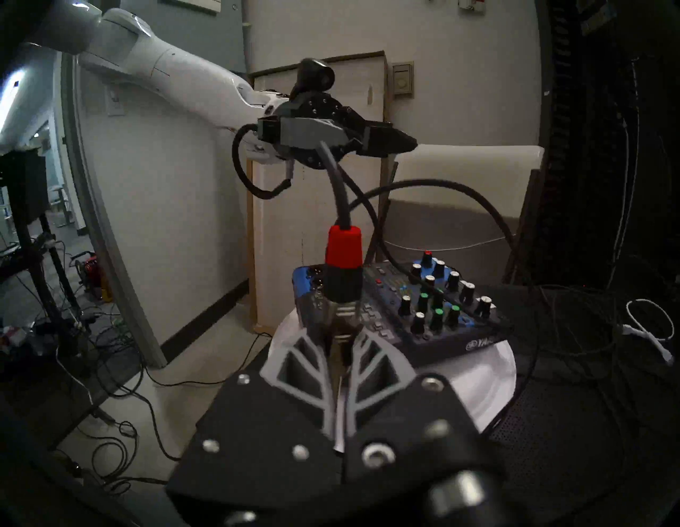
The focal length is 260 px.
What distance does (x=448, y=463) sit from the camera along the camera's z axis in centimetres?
4.6

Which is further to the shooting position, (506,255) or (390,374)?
(506,255)

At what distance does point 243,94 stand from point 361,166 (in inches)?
28.17

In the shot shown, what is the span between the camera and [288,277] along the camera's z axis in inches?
47.76

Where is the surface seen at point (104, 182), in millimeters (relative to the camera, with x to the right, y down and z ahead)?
(-824, -264, 787)

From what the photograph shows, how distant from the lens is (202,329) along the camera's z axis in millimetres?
1303

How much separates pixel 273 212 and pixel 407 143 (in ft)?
3.301

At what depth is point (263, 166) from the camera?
114.6cm

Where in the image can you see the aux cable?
(343, 254)

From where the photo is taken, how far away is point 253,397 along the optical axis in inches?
2.71

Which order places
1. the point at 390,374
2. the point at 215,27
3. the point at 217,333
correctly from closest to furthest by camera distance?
1. the point at 390,374
2. the point at 215,27
3. the point at 217,333

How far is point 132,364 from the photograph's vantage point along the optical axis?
1077 millimetres

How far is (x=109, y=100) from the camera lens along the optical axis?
0.728 m

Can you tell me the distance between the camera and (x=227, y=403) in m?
0.066

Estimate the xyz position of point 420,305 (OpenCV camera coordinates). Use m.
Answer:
(0.079, 0.046, 0.241)

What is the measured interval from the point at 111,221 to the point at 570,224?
1.687 m

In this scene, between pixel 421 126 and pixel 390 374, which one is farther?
pixel 421 126

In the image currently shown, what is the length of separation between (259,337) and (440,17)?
1.599m
